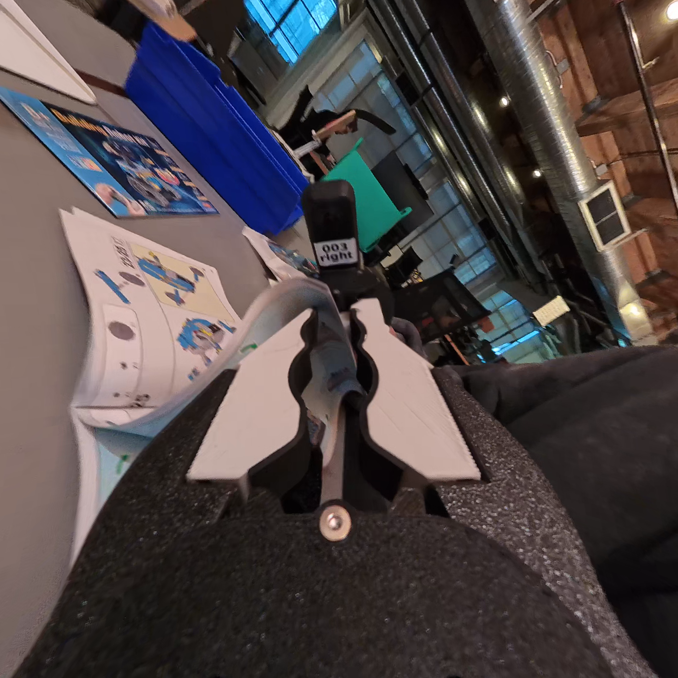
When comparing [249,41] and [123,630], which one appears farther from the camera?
[249,41]

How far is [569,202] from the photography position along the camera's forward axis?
3.264 metres

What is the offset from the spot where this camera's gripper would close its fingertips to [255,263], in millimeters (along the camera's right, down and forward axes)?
(-124, -97, 271)

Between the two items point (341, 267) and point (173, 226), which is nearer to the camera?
point (341, 267)

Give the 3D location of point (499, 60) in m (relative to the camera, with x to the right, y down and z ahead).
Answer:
(1.580, -2.751, 2.807)

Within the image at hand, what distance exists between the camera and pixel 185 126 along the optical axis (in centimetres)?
41.8

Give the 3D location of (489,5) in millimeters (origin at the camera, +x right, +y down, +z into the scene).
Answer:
(1327, -2931, 2500)

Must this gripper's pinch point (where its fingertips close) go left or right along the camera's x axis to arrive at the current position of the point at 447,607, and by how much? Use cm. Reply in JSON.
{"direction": "right", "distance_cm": 1.6}

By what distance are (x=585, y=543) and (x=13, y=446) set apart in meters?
0.408

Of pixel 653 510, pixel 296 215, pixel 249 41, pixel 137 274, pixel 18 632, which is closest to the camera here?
pixel 18 632

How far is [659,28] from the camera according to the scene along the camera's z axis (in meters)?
2.273

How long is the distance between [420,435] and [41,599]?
16.0 cm

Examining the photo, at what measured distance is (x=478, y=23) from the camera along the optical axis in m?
2.721

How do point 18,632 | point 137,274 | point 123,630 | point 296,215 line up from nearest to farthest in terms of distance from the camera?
1. point 123,630
2. point 18,632
3. point 137,274
4. point 296,215

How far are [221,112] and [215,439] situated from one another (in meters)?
0.495

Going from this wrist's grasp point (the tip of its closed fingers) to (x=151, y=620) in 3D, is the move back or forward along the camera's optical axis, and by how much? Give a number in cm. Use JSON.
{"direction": "back", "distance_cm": 11.2}

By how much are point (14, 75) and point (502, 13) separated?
3.809 metres

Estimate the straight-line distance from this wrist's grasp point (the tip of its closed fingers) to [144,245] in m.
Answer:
0.222

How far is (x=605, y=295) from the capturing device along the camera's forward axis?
373.4 centimetres

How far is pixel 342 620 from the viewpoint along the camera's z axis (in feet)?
0.134

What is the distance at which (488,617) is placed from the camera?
41 mm

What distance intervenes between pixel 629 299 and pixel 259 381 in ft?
16.641

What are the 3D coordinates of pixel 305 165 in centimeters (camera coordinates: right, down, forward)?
(-32.0, -164.8, 270.0)

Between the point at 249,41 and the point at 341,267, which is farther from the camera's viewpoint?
the point at 249,41

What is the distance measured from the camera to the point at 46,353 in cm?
15.7

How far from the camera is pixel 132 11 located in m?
0.504

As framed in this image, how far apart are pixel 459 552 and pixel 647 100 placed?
11.893ft
